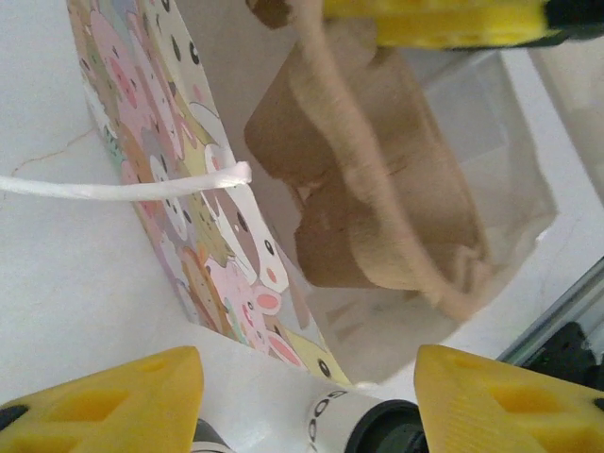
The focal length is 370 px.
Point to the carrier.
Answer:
(377, 208)

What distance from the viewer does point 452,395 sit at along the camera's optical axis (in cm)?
7.2

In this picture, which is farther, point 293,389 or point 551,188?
point 551,188

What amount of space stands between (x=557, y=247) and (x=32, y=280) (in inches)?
25.24

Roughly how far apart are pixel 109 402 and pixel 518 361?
1.714ft

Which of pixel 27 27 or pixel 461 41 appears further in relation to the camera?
pixel 27 27

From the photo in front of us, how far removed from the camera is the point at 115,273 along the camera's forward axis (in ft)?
1.048

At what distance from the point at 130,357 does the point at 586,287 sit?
2.024 feet

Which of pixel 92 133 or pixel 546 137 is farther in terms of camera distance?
pixel 546 137

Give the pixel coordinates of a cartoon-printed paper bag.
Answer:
[202,245]

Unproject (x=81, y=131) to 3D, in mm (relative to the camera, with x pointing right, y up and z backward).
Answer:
(-197, 84, -328)

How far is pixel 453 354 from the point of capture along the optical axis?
0.272 feet

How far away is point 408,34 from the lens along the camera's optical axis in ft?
0.411

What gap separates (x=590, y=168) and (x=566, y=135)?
0.271 ft

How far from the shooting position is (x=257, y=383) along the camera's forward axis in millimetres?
348

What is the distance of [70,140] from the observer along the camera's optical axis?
32.4cm

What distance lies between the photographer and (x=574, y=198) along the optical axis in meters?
0.574

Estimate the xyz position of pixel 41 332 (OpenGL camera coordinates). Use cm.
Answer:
(-20.8, -8.5, -29.3)

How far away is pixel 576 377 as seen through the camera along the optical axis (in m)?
0.454
